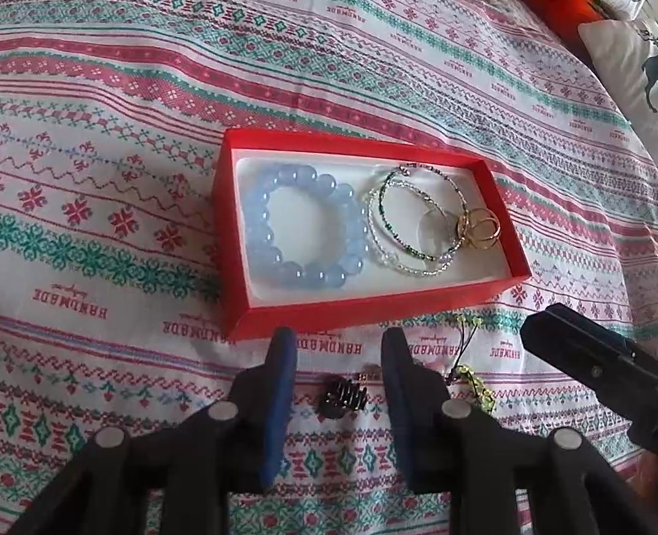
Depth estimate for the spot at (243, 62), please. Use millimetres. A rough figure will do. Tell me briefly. Roughly 243 mm.
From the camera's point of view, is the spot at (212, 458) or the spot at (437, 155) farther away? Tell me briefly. Farther: the spot at (437, 155)
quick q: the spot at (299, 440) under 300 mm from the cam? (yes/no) Yes.
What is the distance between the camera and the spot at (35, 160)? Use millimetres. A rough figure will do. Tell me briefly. I'd say 155 mm.
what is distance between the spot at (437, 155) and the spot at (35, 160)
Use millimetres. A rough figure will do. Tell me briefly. roughly 243 mm
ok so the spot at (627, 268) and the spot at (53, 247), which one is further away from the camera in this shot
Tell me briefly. The spot at (627, 268) is more distant.
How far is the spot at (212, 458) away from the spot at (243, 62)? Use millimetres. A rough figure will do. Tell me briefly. They're about 261 mm apart.
